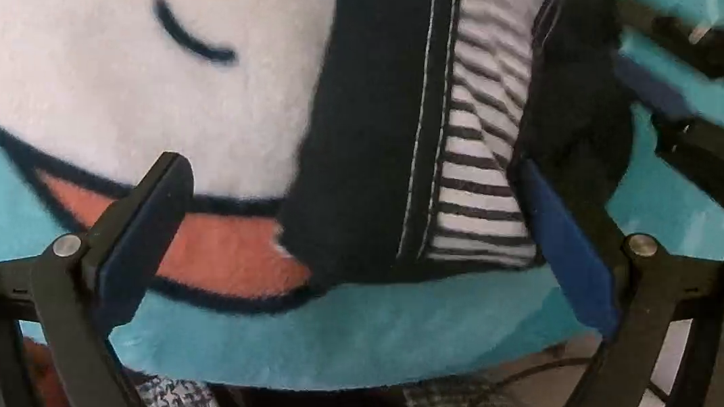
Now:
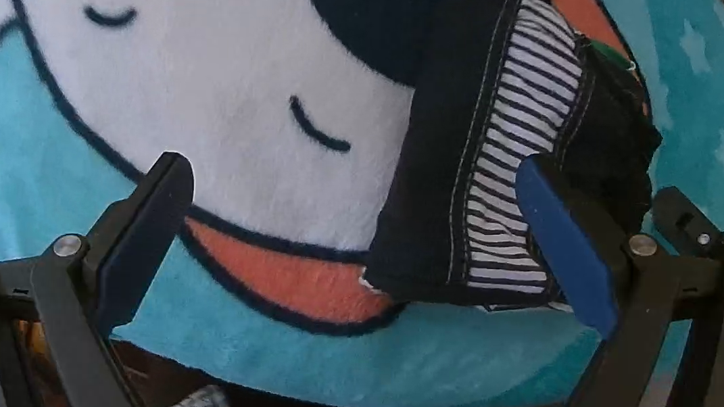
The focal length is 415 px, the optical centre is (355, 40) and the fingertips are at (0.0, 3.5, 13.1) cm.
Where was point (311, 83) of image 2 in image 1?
out of view
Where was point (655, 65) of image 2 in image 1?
out of view
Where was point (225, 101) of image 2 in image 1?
[74, 14]
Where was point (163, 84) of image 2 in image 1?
[4, 5]
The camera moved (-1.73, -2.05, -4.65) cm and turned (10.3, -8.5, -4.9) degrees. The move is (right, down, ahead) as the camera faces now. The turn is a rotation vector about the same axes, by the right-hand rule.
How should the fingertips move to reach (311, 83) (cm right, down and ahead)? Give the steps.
Match in image 1: out of view, so can't triangulate
Depth ≈ 18.3 cm
Right of the camera = (x − centre x) × depth / focal length = (311 − 355) × 18.3 / 415 = -1.9 cm
Down from the camera = (y − centre y) × depth / focal length = (83 − 40) × 18.3 / 415 = 1.9 cm
From the fingertips = (right, down, depth) − fingertips = (-1.9, 1.9, 18.3) − (0.0, 3.5, 13.1) = (-1.9, -1.6, 5.2) cm
Between the fingers? no
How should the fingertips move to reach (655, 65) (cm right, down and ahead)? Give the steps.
Match in image 1: out of view, so can't triangulate
Depth ≈ 26.0 cm
Right of the camera ≈ 23.3 cm
Down from the camera ≈ 1.9 cm
From the fingertips = (right, down, depth) − fingertips = (23.3, 1.9, 26.0) − (0.0, 3.5, 13.1) = (23.3, -1.6, 12.9) cm
Between the fingers? no
